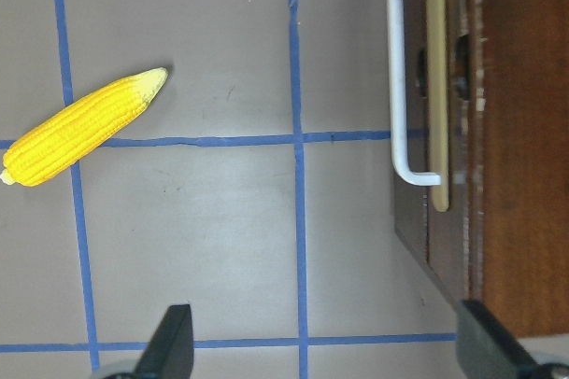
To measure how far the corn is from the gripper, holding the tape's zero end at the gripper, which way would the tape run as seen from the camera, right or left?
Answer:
left
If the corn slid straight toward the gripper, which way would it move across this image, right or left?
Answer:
right
